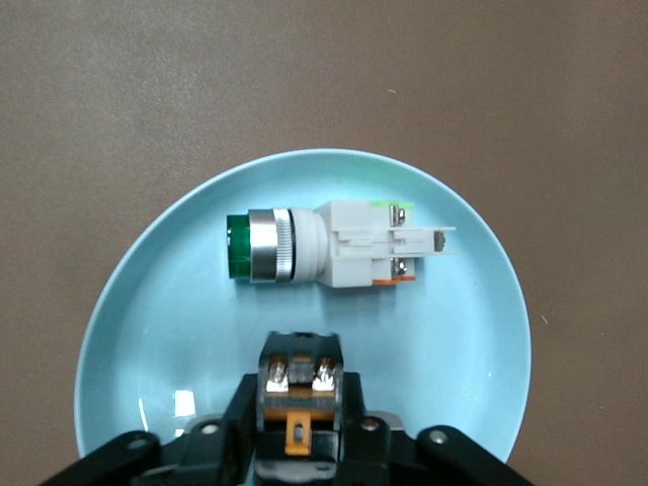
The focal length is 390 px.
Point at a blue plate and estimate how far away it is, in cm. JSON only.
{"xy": [437, 344], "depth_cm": 18.5}
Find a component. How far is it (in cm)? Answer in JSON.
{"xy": [345, 243], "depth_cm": 13.7}
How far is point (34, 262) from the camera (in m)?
0.145
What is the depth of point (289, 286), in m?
0.167
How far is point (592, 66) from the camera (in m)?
0.205
